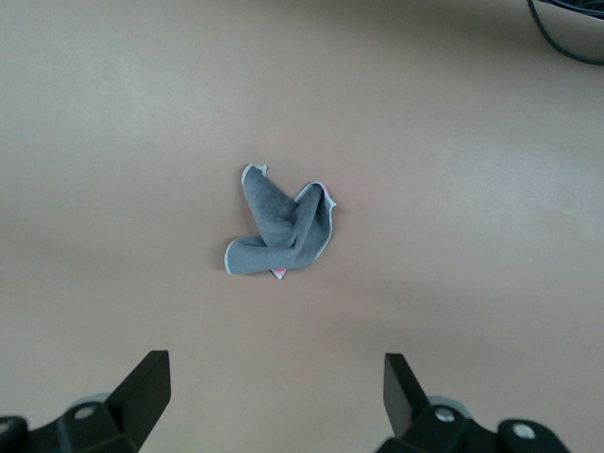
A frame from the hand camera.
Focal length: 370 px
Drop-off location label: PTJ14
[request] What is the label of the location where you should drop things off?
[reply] The drop-off location label is PTJ14.
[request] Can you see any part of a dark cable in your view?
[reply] Yes, a dark cable.
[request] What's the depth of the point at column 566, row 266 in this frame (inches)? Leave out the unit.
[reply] 23.6
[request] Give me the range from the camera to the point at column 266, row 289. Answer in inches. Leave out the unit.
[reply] 23.2
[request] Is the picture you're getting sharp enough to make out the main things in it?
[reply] Yes, it's reasonably clear.
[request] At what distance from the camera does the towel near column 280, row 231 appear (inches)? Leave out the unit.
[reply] 20.3
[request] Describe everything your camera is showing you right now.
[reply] A small crumpled blue-grey cloth with pale edging and hints of pink lies on a plain beige surface. Two black gripper fingers reach in from the bottom corners, and part of a dark cable shows in the top right corner.
